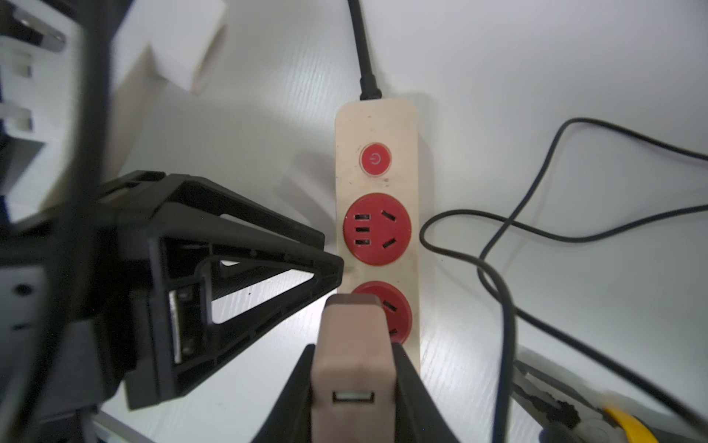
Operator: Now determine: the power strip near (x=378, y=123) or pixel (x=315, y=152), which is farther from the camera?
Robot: pixel (x=315, y=152)
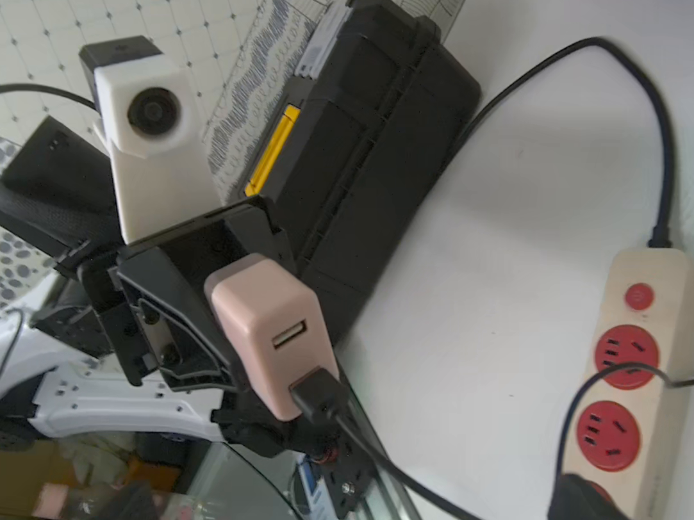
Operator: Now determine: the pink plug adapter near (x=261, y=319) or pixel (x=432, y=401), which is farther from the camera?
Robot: pixel (x=432, y=401)
